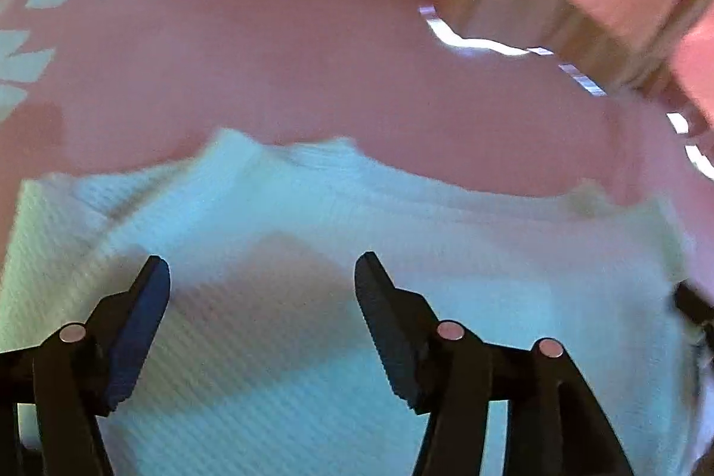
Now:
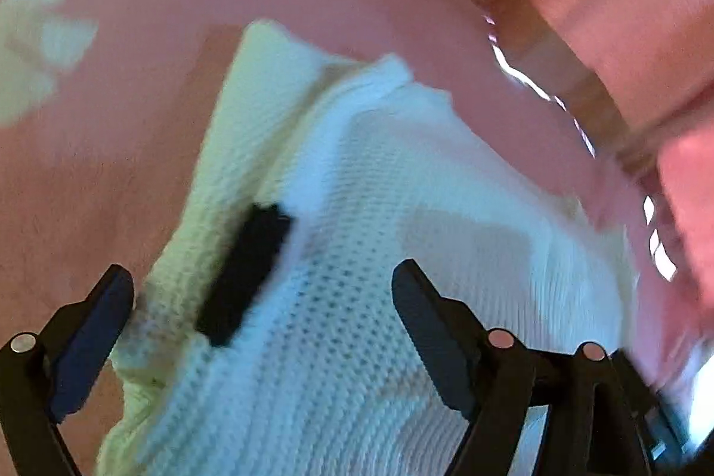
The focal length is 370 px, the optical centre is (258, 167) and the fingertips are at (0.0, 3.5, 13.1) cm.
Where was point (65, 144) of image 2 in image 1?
out of view
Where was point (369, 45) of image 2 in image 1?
[235, 111]
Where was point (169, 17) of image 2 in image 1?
out of view
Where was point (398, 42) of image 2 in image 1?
[279, 88]
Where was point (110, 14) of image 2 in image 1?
out of view
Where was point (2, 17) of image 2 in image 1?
out of view
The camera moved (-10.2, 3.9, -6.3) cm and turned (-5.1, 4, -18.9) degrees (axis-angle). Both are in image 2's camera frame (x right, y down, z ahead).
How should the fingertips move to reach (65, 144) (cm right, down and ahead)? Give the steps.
In image 1: out of view, so can't triangulate
Estimated depth ≈ 16.6 cm
Right of the camera ≈ -9.6 cm
Down from the camera ≈ -1.1 cm
From the fingertips = (right, down, depth) − fingertips = (-9.6, -1.1, 16.6) − (0.0, 3.5, 13.1) = (-9.6, -4.6, 3.5) cm
Between the fingers? no
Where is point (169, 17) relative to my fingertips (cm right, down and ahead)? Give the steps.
In image 1: out of view, so can't triangulate
Estimated depth ≈ 22.2 cm
Right of the camera ≈ -5.8 cm
Down from the camera ≈ -9.7 cm
From the fingertips = (right, down, depth) − fingertips = (-5.8, -9.7, 22.2) − (0.0, 3.5, 13.1) = (-5.8, -13.2, 9.1) cm
Between the fingers? no
